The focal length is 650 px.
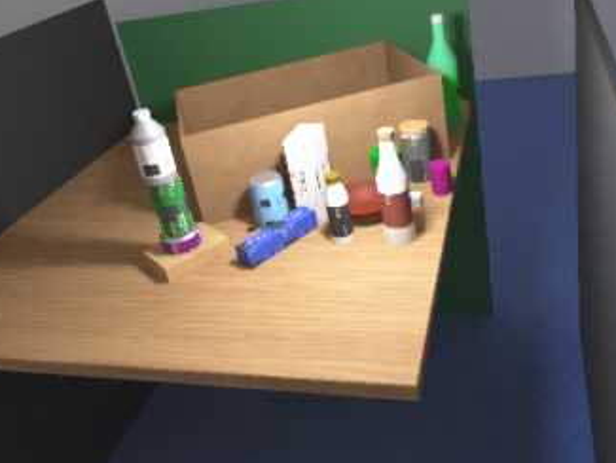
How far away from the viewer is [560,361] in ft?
6.883

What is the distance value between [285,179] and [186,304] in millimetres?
398

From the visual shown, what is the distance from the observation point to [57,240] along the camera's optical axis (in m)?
1.575

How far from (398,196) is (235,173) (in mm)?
413

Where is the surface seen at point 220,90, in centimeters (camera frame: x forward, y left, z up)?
(175.0, 24.0, 38.8)

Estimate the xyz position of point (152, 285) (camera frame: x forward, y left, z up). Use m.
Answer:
(1.312, 0.312, -0.106)

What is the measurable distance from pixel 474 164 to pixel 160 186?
114.1cm

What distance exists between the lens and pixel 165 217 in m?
1.300

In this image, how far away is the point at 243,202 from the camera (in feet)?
4.871

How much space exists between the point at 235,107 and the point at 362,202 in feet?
1.791

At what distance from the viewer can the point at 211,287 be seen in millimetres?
1266

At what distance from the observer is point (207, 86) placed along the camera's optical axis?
1737 millimetres

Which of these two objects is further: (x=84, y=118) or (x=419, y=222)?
(x=84, y=118)

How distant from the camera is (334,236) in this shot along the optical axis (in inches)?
51.65

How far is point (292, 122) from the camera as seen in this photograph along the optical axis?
1.422 meters
